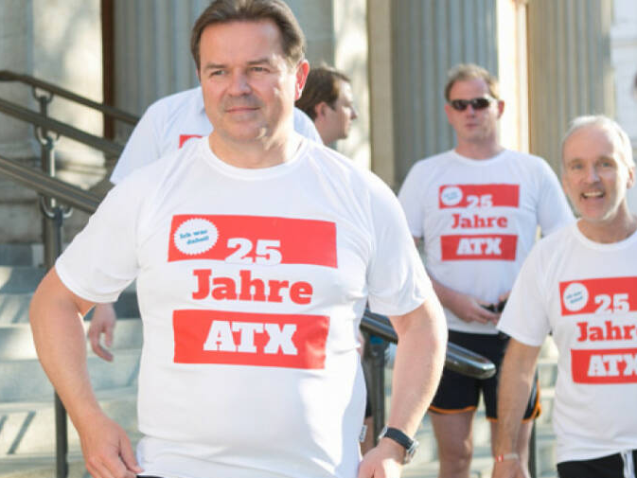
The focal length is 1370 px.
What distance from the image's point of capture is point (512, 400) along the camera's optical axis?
4.46 m

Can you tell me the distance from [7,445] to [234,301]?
232 cm

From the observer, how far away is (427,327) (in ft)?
10.8

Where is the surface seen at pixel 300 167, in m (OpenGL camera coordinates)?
(-0.04, 0.16, -3.15)

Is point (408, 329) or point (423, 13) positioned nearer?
point (408, 329)

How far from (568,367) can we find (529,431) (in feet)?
4.61

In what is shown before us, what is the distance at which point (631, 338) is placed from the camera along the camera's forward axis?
4.45 meters

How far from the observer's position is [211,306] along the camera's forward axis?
299cm

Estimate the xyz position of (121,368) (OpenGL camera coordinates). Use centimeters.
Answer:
(-91, -60, -631)

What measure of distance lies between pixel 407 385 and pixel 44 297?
866mm

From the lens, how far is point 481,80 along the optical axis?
5762 millimetres

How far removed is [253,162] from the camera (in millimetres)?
3103

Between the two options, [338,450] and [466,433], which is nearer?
[338,450]

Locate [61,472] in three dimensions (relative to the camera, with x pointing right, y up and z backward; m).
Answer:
(-0.86, -0.79, -4.57)

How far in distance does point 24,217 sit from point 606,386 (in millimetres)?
4074

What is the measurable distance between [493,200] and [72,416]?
322cm

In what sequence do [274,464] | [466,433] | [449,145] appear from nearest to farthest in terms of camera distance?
[274,464] < [466,433] < [449,145]

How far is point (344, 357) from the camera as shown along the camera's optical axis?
3.10m

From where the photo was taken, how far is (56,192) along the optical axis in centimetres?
459

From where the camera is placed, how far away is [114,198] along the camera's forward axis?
3135 millimetres

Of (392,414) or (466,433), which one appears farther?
(466,433)

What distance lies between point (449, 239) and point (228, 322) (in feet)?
9.71

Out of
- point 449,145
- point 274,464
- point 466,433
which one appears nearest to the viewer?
point 274,464
